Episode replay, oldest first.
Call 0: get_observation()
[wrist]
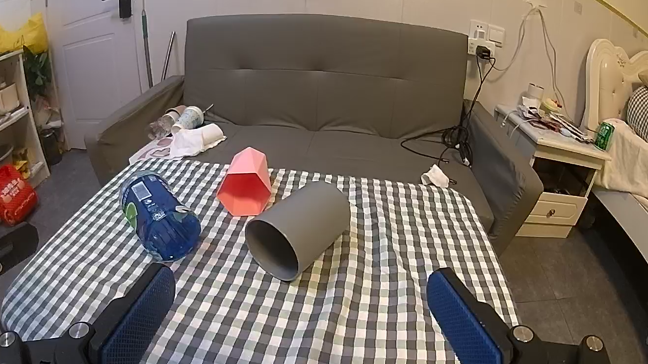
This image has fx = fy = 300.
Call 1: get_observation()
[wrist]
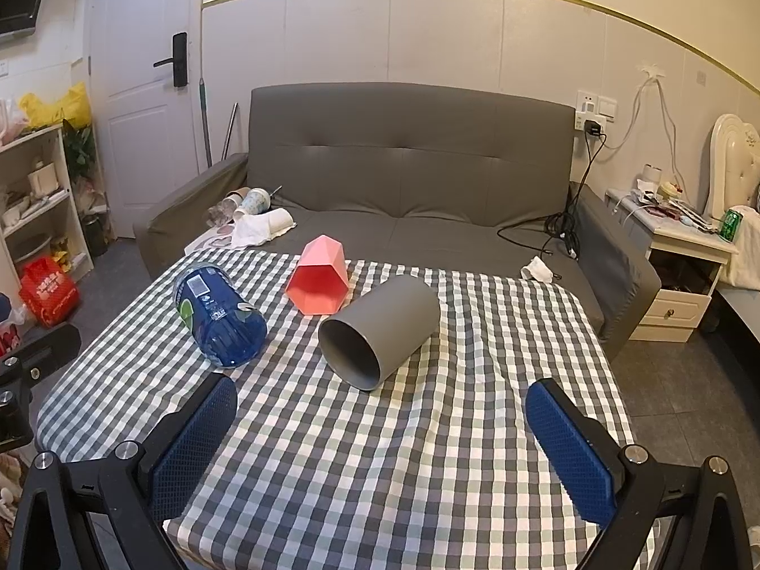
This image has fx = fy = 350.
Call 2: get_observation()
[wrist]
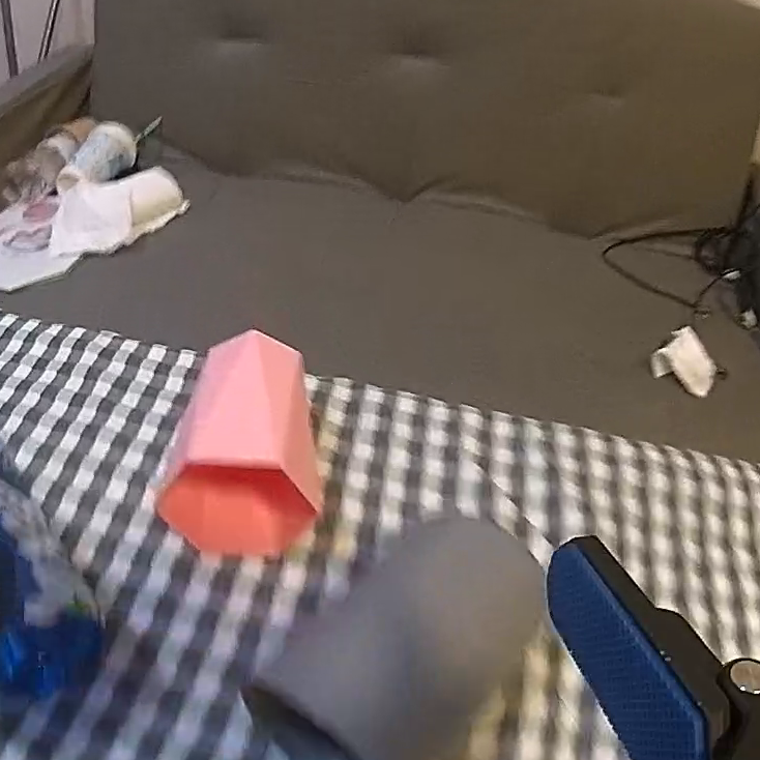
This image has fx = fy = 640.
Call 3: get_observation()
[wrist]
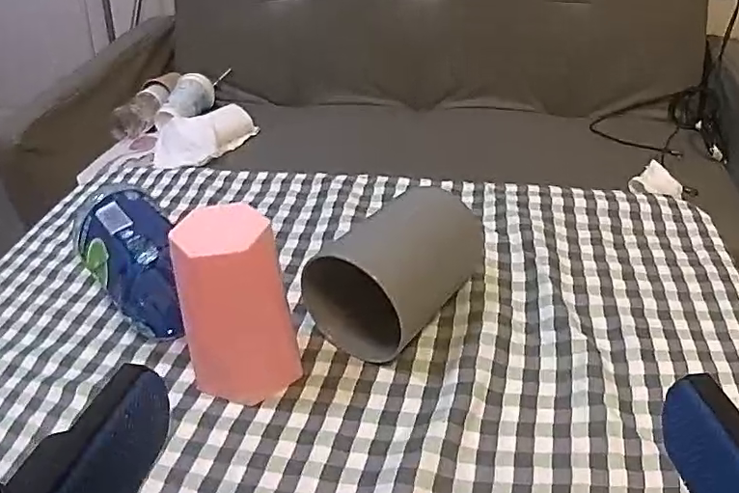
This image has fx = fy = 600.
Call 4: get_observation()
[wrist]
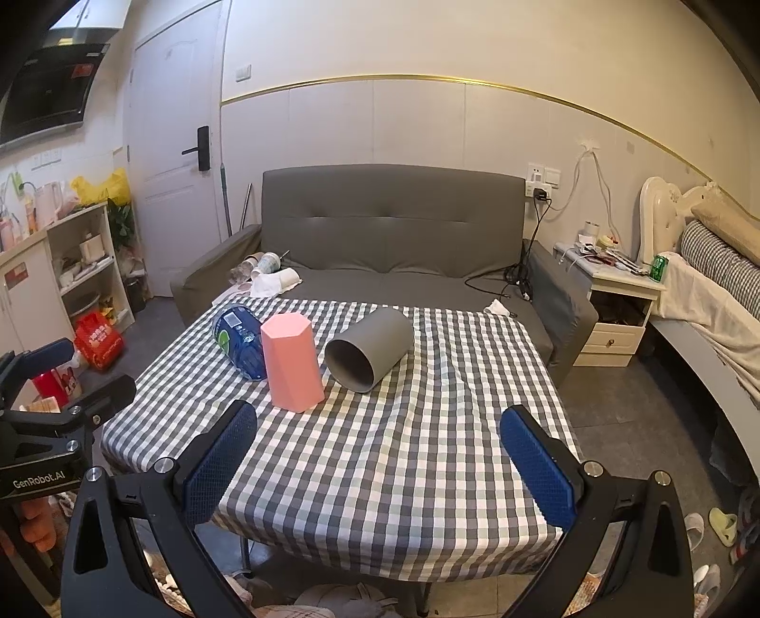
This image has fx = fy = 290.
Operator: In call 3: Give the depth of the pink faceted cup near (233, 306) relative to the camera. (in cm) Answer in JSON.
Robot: {"value_cm": 27.9}
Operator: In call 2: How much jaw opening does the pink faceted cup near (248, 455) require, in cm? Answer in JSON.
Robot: {"value_cm": 6.2}
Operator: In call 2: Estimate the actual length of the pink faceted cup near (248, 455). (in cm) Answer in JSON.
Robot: {"value_cm": 10.4}
